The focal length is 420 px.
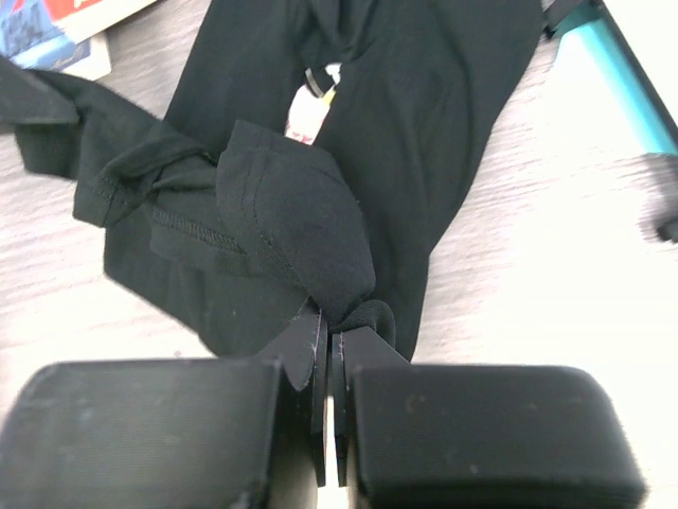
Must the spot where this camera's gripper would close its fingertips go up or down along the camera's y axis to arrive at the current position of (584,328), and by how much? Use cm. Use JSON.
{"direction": "down", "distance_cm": 2.7}

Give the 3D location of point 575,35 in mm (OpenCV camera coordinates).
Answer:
(149, -138, 260)

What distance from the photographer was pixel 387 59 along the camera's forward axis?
275 millimetres

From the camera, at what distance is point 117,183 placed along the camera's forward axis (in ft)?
0.74

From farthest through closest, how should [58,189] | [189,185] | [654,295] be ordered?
[58,189], [654,295], [189,185]

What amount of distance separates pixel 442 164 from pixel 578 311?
123 mm

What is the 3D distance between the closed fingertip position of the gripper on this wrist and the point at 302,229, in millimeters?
29

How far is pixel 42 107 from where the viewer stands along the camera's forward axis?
212 mm

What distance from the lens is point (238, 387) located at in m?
0.04

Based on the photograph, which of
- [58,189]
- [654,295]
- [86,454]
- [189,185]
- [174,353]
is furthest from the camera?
[58,189]

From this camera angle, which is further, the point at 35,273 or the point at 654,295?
the point at 35,273

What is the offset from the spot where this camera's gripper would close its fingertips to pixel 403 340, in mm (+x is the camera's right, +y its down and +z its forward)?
(42, 37, 114)

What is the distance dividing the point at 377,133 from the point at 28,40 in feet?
1.10

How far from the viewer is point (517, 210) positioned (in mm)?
265

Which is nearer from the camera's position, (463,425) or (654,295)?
(463,425)

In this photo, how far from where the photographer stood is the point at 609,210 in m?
0.25

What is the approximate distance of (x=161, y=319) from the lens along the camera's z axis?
32.9cm

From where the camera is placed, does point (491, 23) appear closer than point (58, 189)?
Yes

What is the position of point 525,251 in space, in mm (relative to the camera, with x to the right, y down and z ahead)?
(117, -1, 262)

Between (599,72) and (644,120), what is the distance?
4.0 centimetres

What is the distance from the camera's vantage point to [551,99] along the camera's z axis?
0.866ft

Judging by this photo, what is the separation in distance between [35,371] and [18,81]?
24.0cm

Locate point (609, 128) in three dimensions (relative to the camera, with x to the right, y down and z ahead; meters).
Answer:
(0.166, -0.077, 0.254)

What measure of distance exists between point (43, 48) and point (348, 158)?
30.0 centimetres

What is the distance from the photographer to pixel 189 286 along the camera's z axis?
288 millimetres

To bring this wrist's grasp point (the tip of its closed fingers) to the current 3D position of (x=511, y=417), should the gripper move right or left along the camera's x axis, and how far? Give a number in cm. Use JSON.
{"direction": "right", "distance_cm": 1.6}

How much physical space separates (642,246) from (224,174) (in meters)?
0.24
